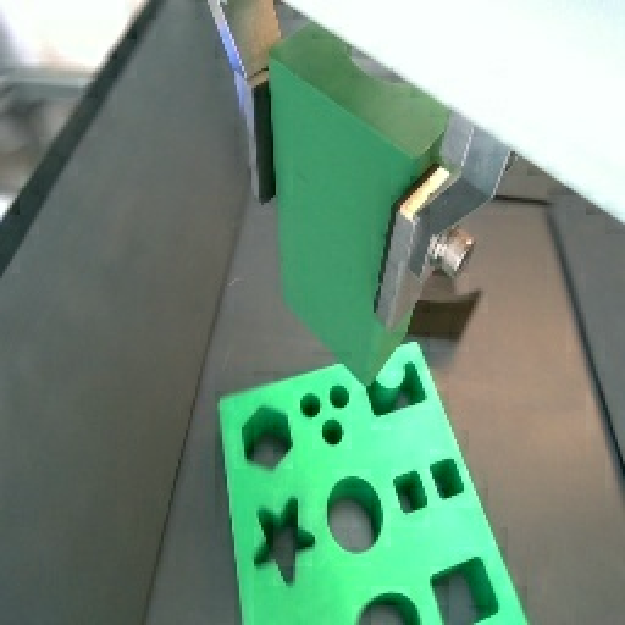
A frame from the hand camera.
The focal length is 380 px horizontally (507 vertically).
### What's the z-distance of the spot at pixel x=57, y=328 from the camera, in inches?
13.9 in from the camera.

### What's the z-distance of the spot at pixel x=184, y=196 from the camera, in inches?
20.2 in from the camera.

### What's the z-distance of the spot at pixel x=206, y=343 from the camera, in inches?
19.1 in from the camera.

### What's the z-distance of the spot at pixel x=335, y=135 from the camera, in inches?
5.2 in from the camera.

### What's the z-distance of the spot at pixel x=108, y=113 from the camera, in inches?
17.7 in from the camera.

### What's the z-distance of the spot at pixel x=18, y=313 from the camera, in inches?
13.0 in from the camera.

